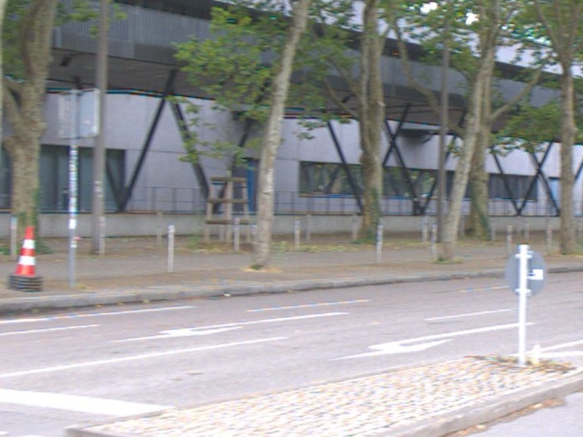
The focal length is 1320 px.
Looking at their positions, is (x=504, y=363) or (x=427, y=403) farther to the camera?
(x=504, y=363)

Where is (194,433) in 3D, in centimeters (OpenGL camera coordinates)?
(-58, -124, -818)

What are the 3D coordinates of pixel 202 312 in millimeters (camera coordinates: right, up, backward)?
(-1264, -1298, -19416)

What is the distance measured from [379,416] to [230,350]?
5071 millimetres

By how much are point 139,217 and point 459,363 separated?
38860 millimetres

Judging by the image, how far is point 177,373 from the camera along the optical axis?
1205 centimetres

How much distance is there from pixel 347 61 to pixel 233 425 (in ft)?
115

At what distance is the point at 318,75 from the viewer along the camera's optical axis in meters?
42.7

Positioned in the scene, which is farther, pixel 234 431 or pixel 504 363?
pixel 504 363

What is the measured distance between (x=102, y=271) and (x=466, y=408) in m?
18.8

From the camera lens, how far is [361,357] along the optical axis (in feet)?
43.3

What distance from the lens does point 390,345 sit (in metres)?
14.2

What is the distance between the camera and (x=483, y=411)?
9299 millimetres

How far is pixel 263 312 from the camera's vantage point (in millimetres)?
19408

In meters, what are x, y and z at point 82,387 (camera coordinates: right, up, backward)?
(-1.70, -1.32, -11.20)

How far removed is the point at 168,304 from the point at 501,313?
19.1ft

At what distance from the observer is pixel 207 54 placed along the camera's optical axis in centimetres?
3698

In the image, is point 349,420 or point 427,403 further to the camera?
point 427,403

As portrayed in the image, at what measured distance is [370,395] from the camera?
9.63 meters

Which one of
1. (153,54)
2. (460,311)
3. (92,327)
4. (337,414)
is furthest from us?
(153,54)

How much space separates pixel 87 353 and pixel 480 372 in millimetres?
4585

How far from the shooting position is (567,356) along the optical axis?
43.5 ft

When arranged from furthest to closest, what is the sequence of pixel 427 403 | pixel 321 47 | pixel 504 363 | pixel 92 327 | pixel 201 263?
pixel 321 47 → pixel 201 263 → pixel 92 327 → pixel 504 363 → pixel 427 403
